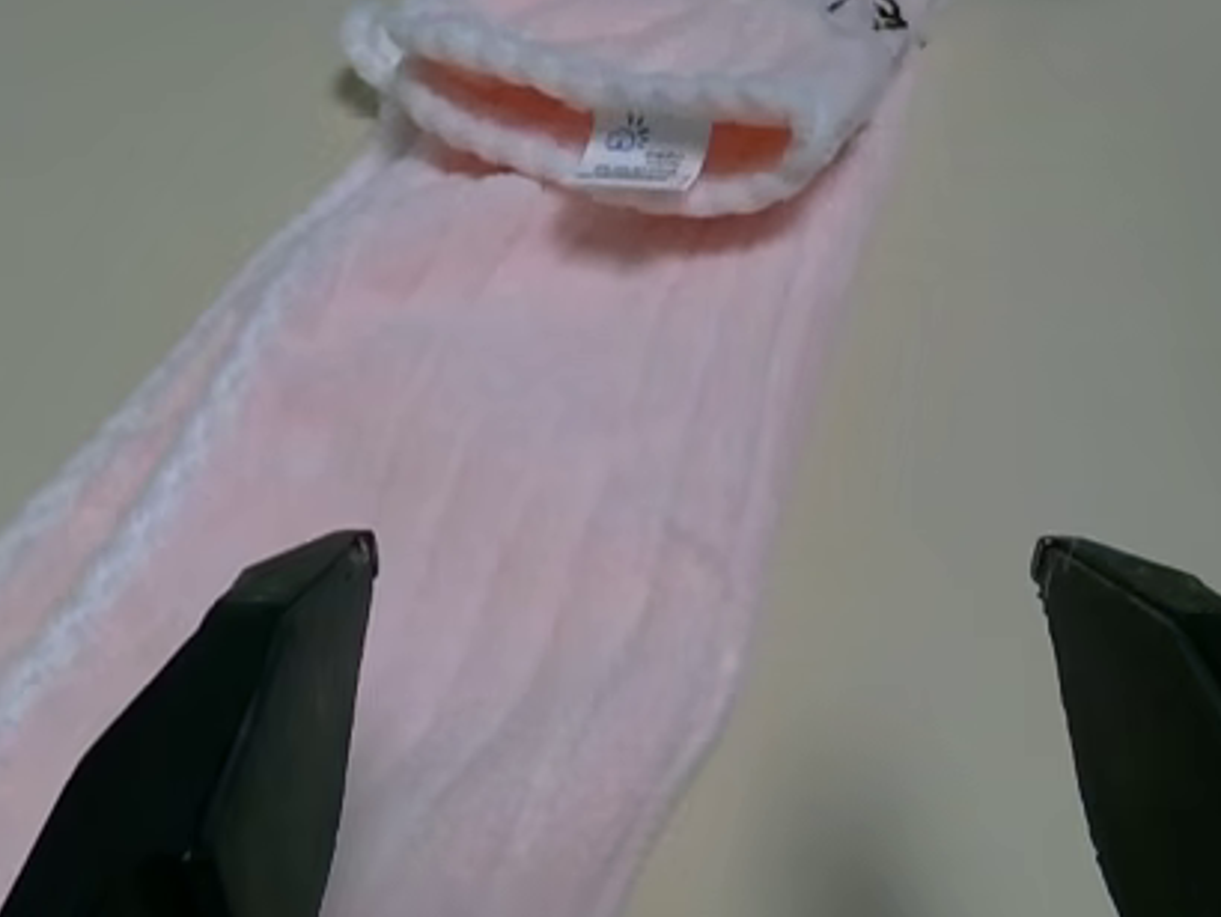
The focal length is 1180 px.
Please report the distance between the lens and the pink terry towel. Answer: about 23.3 centimeters
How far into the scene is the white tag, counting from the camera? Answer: about 24.9 centimeters
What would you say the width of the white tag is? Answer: about 2.5 centimeters
